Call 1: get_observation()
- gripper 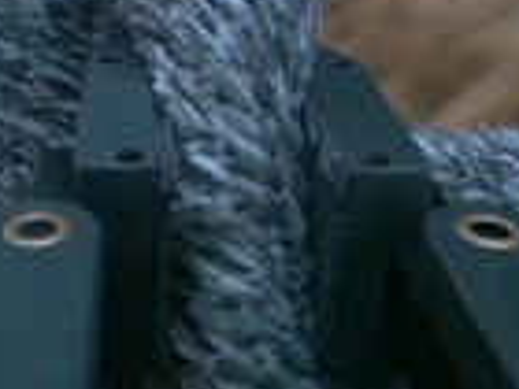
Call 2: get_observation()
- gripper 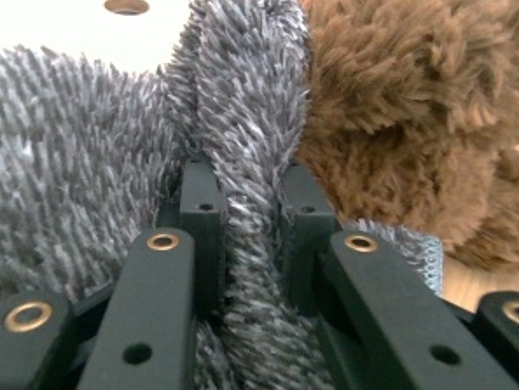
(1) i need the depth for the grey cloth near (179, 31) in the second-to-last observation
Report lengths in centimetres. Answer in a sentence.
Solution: In camera coordinates, the grey cloth near (179, 31) in the second-to-last observation has a depth of 9.6cm.
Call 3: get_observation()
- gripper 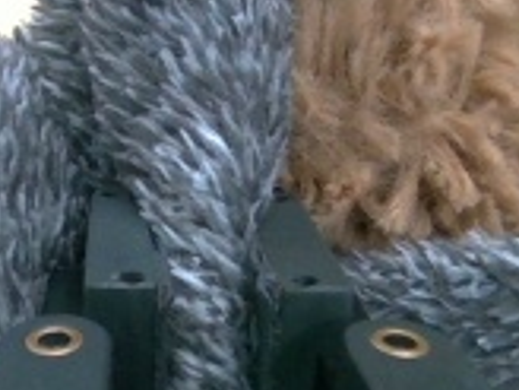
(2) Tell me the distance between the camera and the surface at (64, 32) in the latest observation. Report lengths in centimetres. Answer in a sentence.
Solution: The surface at (64, 32) in the latest observation sits 11.4cm from the camera.
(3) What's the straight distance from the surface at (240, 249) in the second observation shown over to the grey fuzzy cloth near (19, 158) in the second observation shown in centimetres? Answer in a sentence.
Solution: The surface at (240, 249) in the second observation shown and the grey fuzzy cloth near (19, 158) in the second observation shown sit about 6.1cm from each other.
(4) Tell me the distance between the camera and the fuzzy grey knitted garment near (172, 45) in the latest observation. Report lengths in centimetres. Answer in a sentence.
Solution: The photo places the fuzzy grey knitted garment near (172, 45) in the latest observation at a depth of 9.8cm.
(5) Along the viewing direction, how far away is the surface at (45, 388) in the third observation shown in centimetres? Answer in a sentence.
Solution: The photo places the surface at (45, 388) in the third observation shown at a depth of 6.4cm.
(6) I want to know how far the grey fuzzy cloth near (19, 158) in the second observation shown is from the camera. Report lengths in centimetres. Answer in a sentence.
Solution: Relative to the camera, the grey fuzzy cloth near (19, 158) in the second observation shown sits at a depth of 9.1cm.
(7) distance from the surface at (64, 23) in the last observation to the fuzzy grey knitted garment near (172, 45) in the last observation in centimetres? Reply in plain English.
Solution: Straight-line distance, the surface at (64, 23) in the last observation to the fuzzy grey knitted garment near (172, 45) in the last observation: 2.6cm.
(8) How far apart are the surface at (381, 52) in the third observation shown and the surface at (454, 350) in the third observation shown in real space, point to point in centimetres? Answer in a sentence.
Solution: The straight-line distance between the surface at (381, 52) in the third observation shown and the surface at (454, 350) in the third observation shown is 8.5cm.
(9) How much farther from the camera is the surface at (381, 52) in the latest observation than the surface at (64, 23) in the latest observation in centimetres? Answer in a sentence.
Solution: Taking the surface at (64, 23) in the latest observation as the reference, the surface at (381, 52) in the latest observation is farther away by 3.5cm.
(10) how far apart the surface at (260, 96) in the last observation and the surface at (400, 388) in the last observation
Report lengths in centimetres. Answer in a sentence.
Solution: The actual distance between the surface at (260, 96) in the last observation and the surface at (400, 388) in the last observation is close to 4.7cm.
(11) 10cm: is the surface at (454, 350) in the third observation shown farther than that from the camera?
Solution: No
